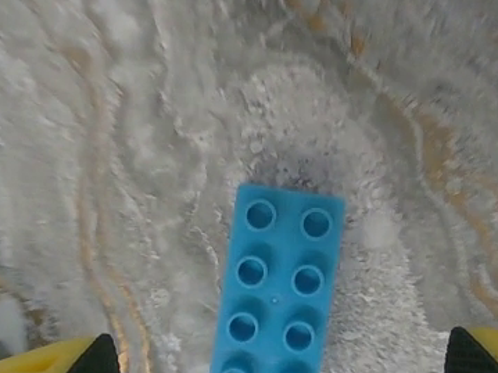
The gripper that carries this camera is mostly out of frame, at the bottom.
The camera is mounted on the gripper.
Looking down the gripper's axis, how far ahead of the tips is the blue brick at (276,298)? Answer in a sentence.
The along-axis distance from the fingertips to the blue brick at (276,298) works out to 54 mm.

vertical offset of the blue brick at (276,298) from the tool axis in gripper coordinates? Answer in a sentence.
For the arm to point straight at the blue brick at (276,298), its up/down shift in the tool frame is 33 mm down.

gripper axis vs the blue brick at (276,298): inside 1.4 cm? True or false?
False

